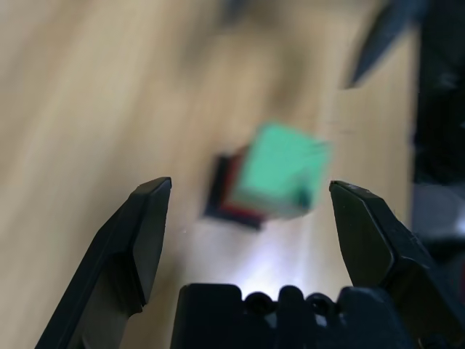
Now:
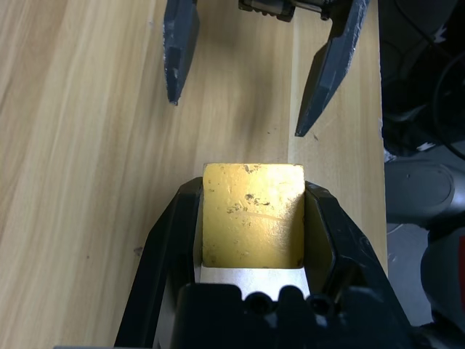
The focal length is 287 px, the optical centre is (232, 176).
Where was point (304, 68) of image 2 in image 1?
[338, 63]
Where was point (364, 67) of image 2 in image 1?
[396, 73]
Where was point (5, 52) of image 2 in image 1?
out of view
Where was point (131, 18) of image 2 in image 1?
out of view
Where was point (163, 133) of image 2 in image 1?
[190, 97]
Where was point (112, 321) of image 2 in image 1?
hidden
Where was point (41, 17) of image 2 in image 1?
out of view
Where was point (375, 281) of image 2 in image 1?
on the gripper
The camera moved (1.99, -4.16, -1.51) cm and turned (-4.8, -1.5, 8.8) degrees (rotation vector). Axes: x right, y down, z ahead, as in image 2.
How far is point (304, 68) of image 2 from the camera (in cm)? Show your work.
Match in image 1: (338, 63)
Lens distortion: small
Without the rotation = (338, 63) rotated by (4.8, 1.5, -8.8) degrees = (330, 17)
Parallax in y = 17 - 68 = -51 px
Pixels from centre = 17 - 176 = -159 px
Depth = (focal length * move down - pixels from centre * move ahead) / parallax = (287 * (-4.16) - (-159) * (-1.51)) / (-51) = (-1193.92 - 240.09) / (-51) = -1434.01 / (-51) = 28.1 cm
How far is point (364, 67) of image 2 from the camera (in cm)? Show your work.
Match in image 1: (396, 73)
Lens distortion: small
Without the rotation = (396, 73) rotated by (4.8, 1.5, -8.8) degrees = (392, 17)
Parallax in y = 17 - 67 = -50 px
Pixels from centre = 17 - 176 = -159 px
Depth = (focal length * move down - pixels from centre * move ahead) / parallax = (287 * (-4.16) - (-159) * (-1.51)) / (-50) = (-1193.92 - 240.09) / (-50) = -1434.01 / (-50) = 28.7 cm
